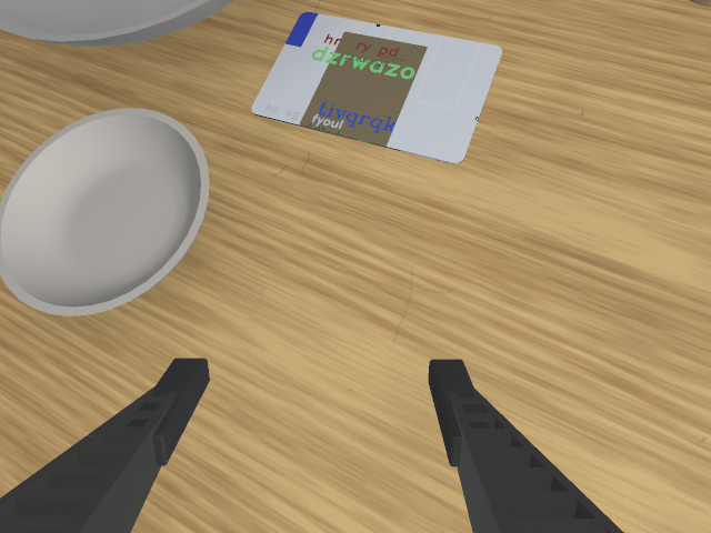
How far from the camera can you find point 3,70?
21.5 centimetres

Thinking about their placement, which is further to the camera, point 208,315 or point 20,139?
point 20,139

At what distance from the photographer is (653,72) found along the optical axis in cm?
16.5

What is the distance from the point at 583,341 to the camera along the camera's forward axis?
5.44 inches

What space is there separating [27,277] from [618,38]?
8.91 inches

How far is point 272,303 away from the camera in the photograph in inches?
6.16

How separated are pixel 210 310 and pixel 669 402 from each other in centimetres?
14.1

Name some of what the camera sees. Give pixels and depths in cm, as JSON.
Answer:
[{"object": "bowl", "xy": [102, 211], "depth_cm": 17.5}, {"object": "card", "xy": [380, 86], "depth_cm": 18.0}]

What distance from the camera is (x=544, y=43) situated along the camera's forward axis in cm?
17.6

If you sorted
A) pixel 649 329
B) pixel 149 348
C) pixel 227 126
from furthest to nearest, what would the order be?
pixel 227 126
pixel 149 348
pixel 649 329

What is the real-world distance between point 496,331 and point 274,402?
0.07 m

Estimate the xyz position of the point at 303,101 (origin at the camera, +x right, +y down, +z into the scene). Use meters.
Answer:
(-0.020, -0.064, 0.183)

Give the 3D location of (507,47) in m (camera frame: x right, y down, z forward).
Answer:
(0.058, -0.084, 0.178)

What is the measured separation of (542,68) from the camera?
173 mm

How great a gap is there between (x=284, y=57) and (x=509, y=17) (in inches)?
3.56

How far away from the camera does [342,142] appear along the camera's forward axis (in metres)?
0.17

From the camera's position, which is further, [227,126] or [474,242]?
[227,126]

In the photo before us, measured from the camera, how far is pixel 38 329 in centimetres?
16.6
